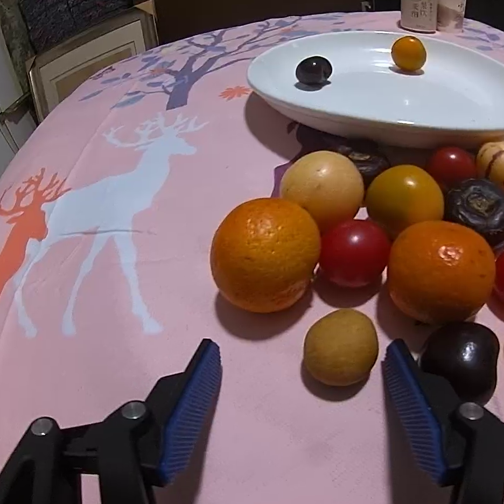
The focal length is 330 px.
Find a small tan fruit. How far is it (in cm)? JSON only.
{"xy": [340, 347], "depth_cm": 10.8}
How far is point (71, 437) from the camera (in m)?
0.06
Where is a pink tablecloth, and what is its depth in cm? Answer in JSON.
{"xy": [91, 286], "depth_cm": 15.7}
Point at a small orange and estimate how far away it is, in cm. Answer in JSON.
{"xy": [409, 53], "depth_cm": 27.0}
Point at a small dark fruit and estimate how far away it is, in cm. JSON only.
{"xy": [313, 71], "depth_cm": 25.2}
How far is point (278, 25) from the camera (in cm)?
49.1
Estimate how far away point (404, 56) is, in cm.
27.4
